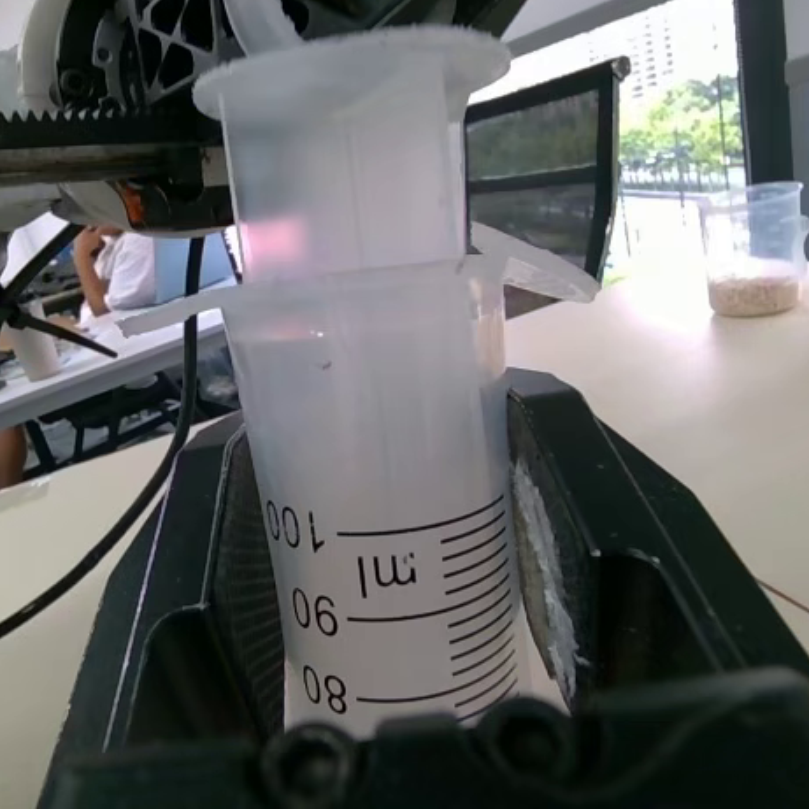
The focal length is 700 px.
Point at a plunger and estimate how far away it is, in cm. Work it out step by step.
Pixel: (350, 141)
Edges: (347, 35), (376, 265)
Size in the image = √((376 - 347)² + (265 - 35)²) = 232 px
True size ≈ 2.3 cm
Depth = focal length × true size / size in the image = 700 × 2.3 / 232 = 6.9 cm
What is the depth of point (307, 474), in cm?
7.6
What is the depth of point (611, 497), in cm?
6.5
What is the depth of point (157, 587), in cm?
6.5
